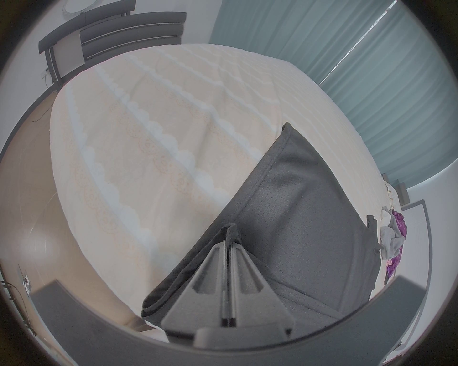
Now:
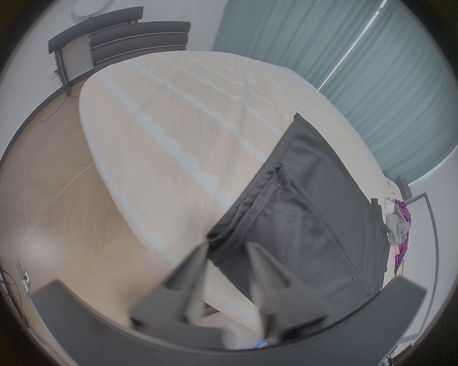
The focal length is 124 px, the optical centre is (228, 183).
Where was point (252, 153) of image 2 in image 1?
[210, 195]
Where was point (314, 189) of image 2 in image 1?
[294, 231]
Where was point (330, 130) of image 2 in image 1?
[328, 137]
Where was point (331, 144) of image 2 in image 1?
[327, 156]
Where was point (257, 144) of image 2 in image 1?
[221, 179]
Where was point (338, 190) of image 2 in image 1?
[327, 222]
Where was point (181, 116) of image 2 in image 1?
[126, 147]
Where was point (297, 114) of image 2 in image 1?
[286, 124]
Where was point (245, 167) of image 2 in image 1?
[198, 218]
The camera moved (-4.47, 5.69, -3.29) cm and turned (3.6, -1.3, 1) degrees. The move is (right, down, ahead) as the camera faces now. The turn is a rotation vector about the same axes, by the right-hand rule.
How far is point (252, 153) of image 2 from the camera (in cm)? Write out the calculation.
Match in image 1: (210, 195)
Lens distortion: small
Corrected for the turn = (210, 195) rotated by (-3.6, 1.3, -1) degrees = (213, 203)
Disparity in y = 203 - 153 = 50 px
Pixels from centre = 203 - 183 = 20 px
Depth = (focal length · move down - pixels from centre · move ahead) / disparity = (124 · 5.69 - 20 · (-3.29)) / 50 = (705.56 - (-65.8)) / 50 = 771.36 / 50 = 15.4 cm
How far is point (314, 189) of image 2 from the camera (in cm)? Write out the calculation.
Match in image 1: (294, 231)
Lens distortion: too large to triangulate
Estimated depth ≈ 16.1 cm
